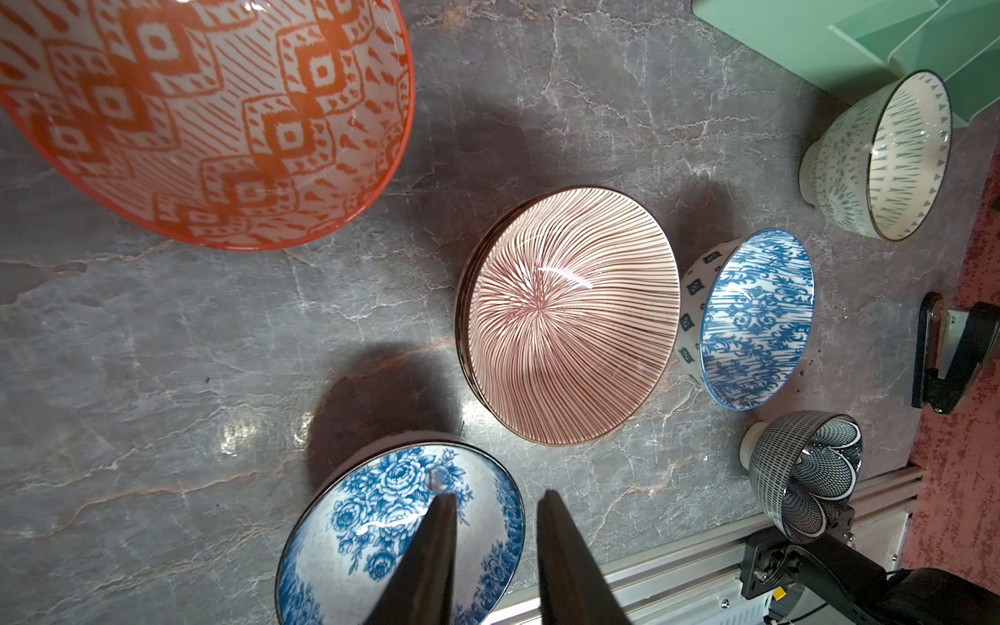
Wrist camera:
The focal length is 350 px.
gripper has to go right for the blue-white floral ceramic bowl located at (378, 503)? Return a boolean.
false
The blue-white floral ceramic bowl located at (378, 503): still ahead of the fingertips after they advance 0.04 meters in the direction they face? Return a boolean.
true
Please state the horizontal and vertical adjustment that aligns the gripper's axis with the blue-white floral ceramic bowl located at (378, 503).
0.069 meters to the left, 0.100 meters down
